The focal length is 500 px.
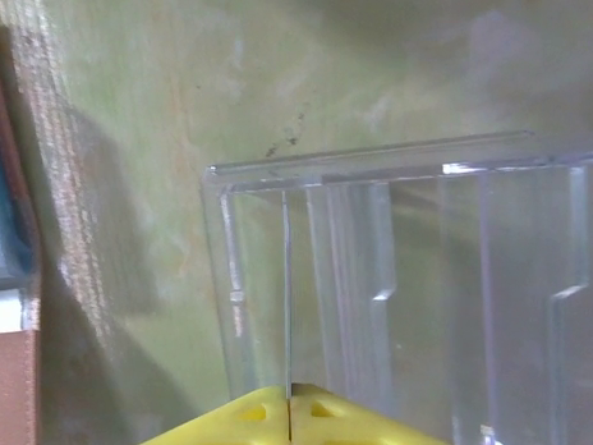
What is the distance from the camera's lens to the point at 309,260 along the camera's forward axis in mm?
152

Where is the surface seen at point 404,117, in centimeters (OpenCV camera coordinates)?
(3.1, -3.0, 14.2)

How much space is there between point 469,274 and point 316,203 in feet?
0.162

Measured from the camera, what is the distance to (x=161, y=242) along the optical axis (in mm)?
157

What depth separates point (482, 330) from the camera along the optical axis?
150mm

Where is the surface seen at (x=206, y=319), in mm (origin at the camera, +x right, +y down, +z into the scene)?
(-29, 31, 160)

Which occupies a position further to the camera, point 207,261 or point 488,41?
point 207,261

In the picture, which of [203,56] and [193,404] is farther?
[193,404]

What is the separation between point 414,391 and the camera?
156 millimetres

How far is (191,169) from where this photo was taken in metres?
0.152

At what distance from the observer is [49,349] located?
6.65 inches

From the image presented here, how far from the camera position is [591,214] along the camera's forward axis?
141 millimetres

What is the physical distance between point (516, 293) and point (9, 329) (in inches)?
6.18

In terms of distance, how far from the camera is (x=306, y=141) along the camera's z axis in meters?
0.147

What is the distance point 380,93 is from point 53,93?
0.330 ft

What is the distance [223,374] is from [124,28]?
0.112m

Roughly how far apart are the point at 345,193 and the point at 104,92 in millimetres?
80

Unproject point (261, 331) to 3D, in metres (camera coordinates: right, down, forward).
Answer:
(-0.011, 0.035, 0.159)

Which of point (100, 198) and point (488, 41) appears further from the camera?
point (100, 198)

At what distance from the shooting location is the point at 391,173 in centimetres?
14.5
